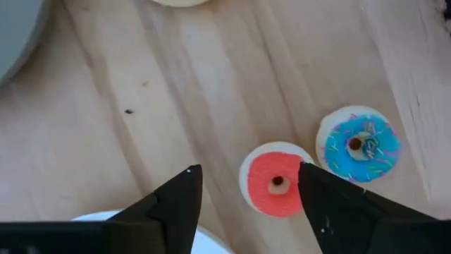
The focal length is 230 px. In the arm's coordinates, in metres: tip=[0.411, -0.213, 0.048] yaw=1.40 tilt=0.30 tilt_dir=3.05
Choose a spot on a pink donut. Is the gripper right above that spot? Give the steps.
Pink donut: pixel (275, 188)
Where the gripper would land: (244, 153)
Error right in the picture ≈ 0.019 m
Error up in the picture ≈ -0.020 m
Picture right, in the arm's axes = (cos(yaw), sin(yaw)) = (cos(1.40), sin(1.40)) = (0.170, 0.985)
Picture up, in the arm's axes = (-sin(yaw), cos(yaw)) = (-0.985, 0.170)
Move = error right * picture right + error up * picture up = 0.019 * (0.170, 0.985) + (-0.020) * (-0.985, 0.170) = (0.023, 0.015) m
Target = tip + move = (0.411, -0.213) + (0.023, 0.015) = (0.434, -0.198) m
Length of the move = sqrt(0.023^2 + 0.015^2) = 0.027 m
Lined up (within 0.02 m)? 0.027 >= 0.02, so no
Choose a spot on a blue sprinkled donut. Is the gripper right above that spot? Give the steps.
Blue sprinkled donut: pixel (358, 145)
Where the gripper would land: (244, 153)
Error right in the picture ≈ 0.071 m
Error up in the picture ≈ 0.007 m
Picture right, in the arm's axes = (cos(yaw), sin(yaw)) = (cos(1.40), sin(1.40)) = (0.170, 0.985)
Picture up, in the arm's axes = (-sin(yaw), cos(yaw)) = (-0.985, 0.170)
Move = error right * picture right + error up * picture up = 0.071 * (0.170, 0.985) + 0.007 * (-0.985, 0.170) = (0.005, 0.071) m
Target = tip + move = (0.411, -0.213) + (0.005, 0.071) = (0.416, -0.142) m
Length of the move = sqrt(0.005^2 + 0.071^2) = 0.071 m
Lined up (within 0.02 m)? 0.071 >= 0.02, so no
